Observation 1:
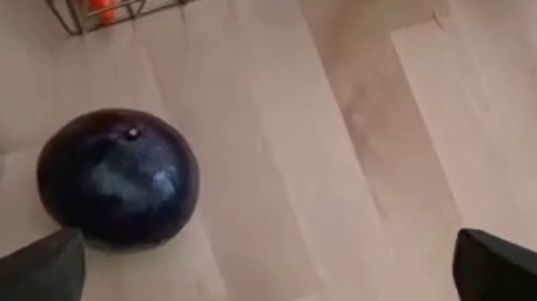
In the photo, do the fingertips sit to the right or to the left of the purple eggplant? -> Right
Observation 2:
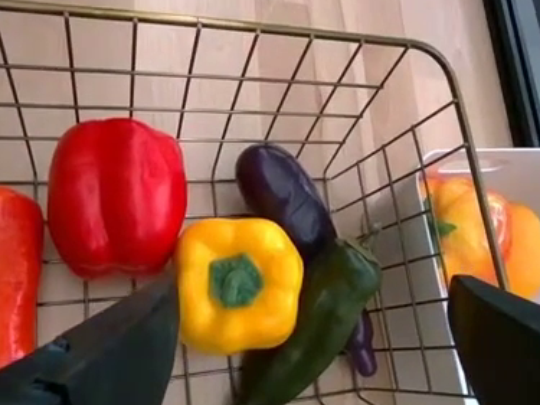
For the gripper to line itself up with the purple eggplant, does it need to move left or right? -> Right
